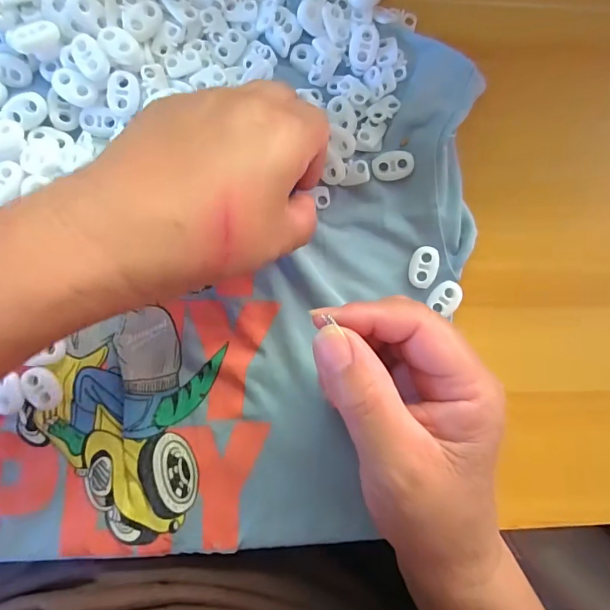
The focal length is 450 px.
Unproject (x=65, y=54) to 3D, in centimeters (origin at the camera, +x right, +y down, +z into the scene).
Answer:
(-11.8, -12.4, 22.3)

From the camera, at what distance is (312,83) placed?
242mm

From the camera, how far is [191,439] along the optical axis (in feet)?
0.779

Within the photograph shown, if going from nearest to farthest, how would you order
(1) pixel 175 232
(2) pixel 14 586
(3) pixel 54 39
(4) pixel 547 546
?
(1) pixel 175 232 → (3) pixel 54 39 → (2) pixel 14 586 → (4) pixel 547 546

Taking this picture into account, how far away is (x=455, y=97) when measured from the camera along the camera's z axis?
0.225m

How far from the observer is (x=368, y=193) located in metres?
0.240

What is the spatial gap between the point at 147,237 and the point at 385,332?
9.1 cm

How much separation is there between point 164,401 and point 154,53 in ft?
0.591

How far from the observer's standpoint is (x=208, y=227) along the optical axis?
0.505ft

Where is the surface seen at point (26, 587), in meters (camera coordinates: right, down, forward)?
(-0.147, 0.149, 0.254)

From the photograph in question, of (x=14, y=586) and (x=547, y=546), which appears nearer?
(x=14, y=586)

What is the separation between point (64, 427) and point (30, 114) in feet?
0.517

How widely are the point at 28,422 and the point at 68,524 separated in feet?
0.176

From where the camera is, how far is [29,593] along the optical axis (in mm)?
250

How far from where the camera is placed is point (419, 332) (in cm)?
16.7

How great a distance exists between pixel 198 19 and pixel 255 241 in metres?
0.146

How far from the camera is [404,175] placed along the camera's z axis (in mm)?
237

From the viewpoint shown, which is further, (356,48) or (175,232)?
(356,48)

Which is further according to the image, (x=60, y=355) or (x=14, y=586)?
(x=14, y=586)

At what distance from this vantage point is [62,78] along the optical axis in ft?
0.738

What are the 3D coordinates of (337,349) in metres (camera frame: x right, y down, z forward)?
(0.012, 0.016, 0.167)

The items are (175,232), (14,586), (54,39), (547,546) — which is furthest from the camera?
(547,546)

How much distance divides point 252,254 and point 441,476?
0.107 meters
